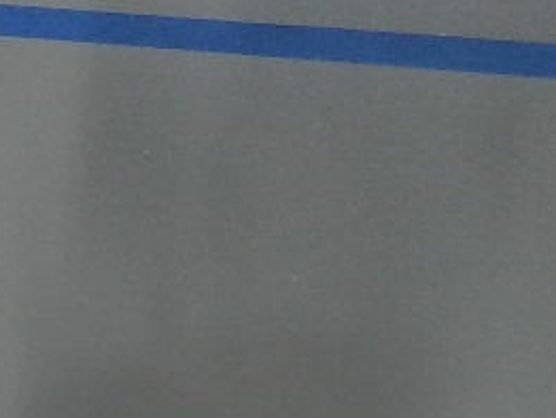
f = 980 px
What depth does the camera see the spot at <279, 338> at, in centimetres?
Its depth is about 30.3 centimetres.
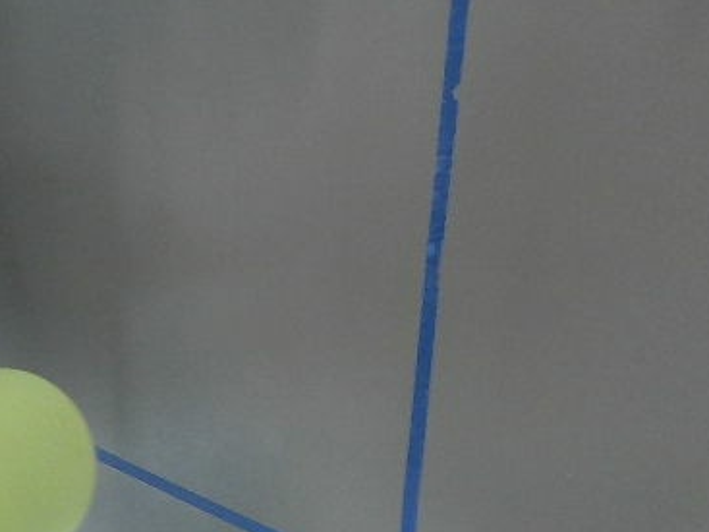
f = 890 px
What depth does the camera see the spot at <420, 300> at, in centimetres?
Its depth is about 47.9 centimetres.
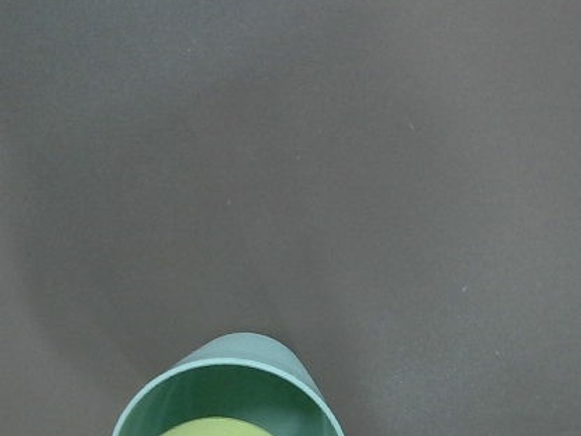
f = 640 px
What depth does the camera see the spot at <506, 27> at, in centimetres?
Its depth is about 27.5 centimetres.
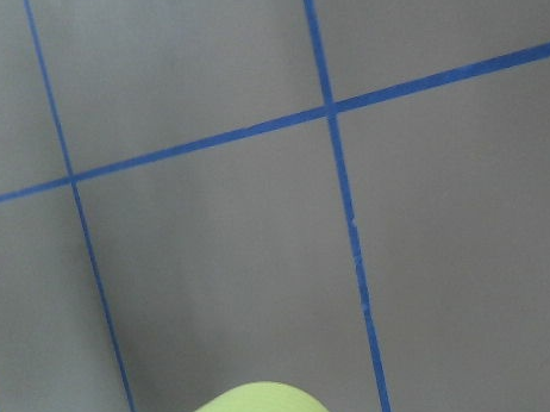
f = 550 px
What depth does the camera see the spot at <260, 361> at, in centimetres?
Its depth is about 61.1 centimetres.
